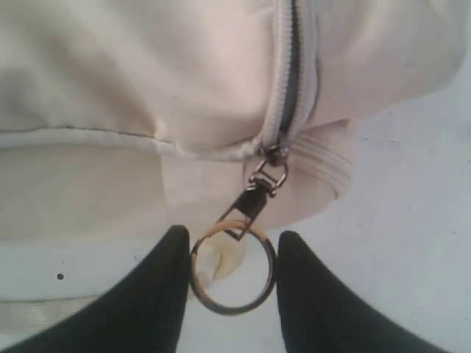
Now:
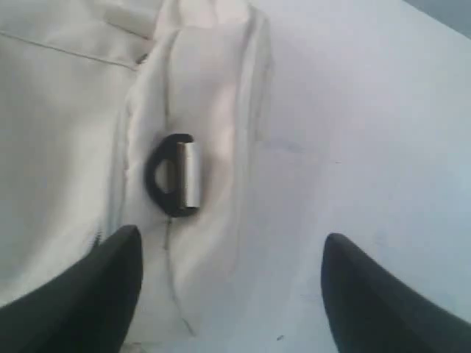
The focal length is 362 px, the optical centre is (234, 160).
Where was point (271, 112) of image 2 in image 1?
out of view
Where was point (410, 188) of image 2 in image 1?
out of view
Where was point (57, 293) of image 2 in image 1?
on the gripper
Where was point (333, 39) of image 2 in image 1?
out of view
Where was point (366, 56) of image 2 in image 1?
out of view
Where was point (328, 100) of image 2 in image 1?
out of view
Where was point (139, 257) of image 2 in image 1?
on the gripper
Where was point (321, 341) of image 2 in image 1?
[378, 198]
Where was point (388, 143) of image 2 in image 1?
out of view
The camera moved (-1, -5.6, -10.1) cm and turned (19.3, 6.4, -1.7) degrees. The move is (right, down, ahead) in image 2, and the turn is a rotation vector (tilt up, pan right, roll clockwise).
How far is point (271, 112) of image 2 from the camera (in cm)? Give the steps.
Match in image 1: out of view, so can't triangulate
Estimated depth: about 39.9 cm
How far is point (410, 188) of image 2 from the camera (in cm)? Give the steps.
Match in image 1: out of view, so can't triangulate
Estimated depth: about 40.3 cm
